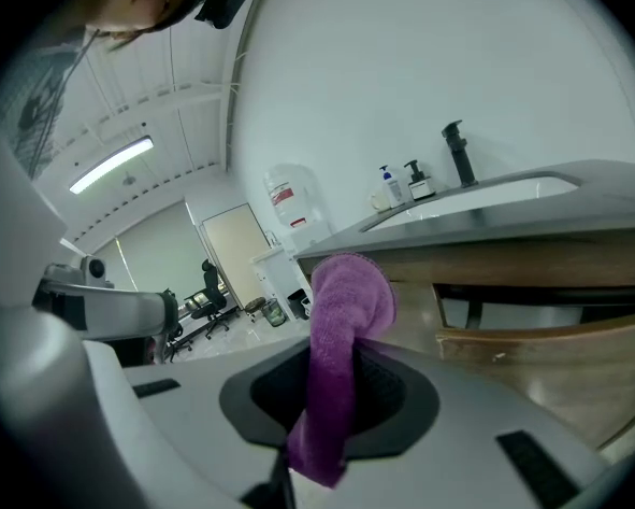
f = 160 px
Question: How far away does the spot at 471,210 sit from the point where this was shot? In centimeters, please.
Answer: 15.7

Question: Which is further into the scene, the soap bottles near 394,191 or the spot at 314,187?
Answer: spot at 314,187

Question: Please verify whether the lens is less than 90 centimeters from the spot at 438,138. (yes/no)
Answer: yes

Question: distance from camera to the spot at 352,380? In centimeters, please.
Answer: 8.0

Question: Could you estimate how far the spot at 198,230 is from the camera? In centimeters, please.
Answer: 286.3

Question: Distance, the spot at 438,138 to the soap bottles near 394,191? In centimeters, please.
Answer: 25.3

